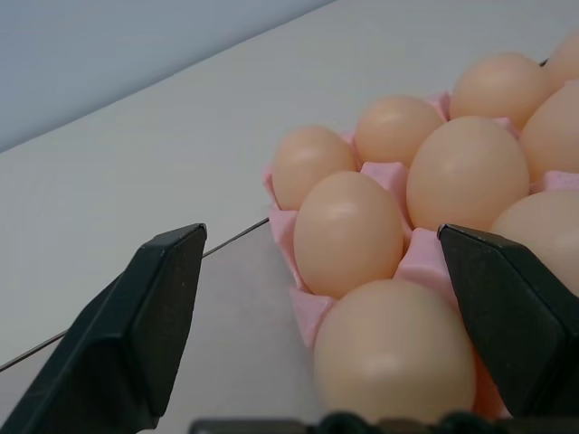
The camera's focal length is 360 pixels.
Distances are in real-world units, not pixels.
Distance (the spot at pixel (x=559, y=301), the spot at pixel (x=427, y=141)): 3 in.
estimated depth of the spot at pixel (x=390, y=134): 5 in.
measured depth of the spot at pixel (x=484, y=279): 3 in.
